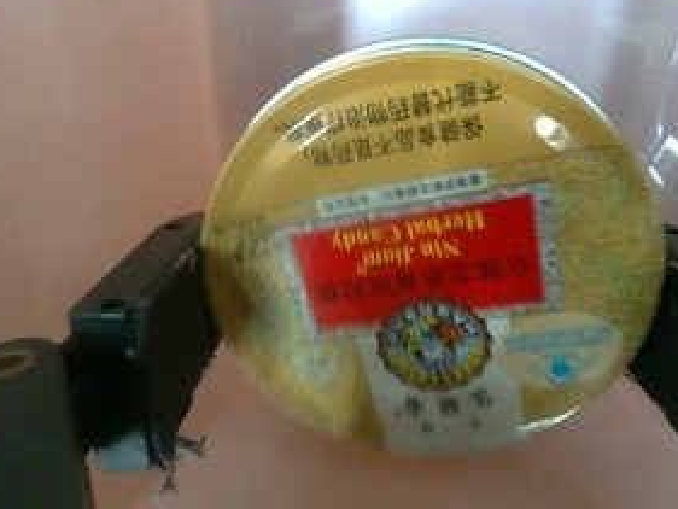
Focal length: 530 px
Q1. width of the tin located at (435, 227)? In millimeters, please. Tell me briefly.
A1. Side to side, the width of the tin located at (435, 227) is about 68 mm.

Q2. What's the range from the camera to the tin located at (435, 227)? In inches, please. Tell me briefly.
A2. Along the camera's viewing axis, the tin located at (435, 227) is 3.0 in out.

